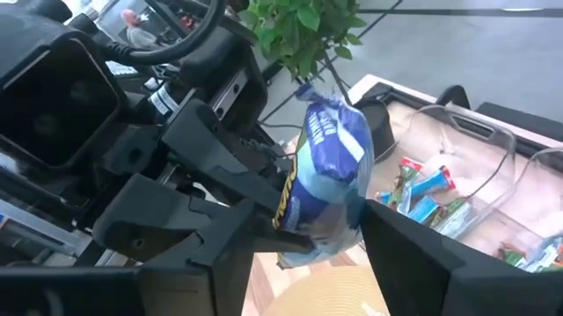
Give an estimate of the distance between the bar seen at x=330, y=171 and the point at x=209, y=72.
About 10 cm, straight-line.
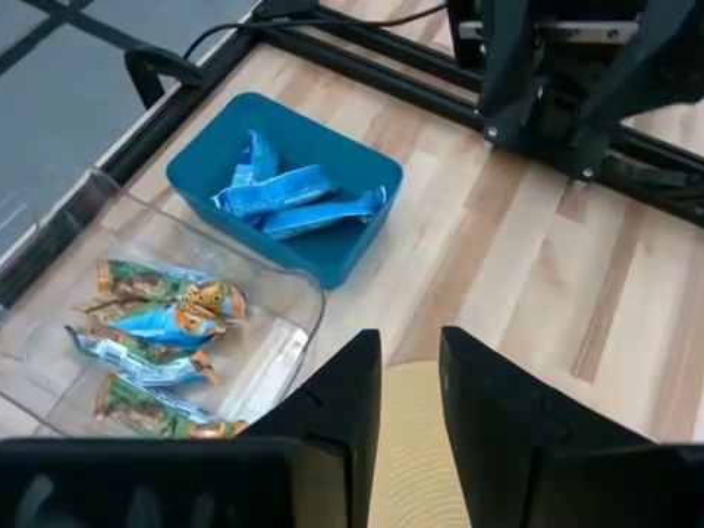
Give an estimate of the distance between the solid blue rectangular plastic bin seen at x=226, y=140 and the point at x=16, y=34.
About 191 cm, straight-line.
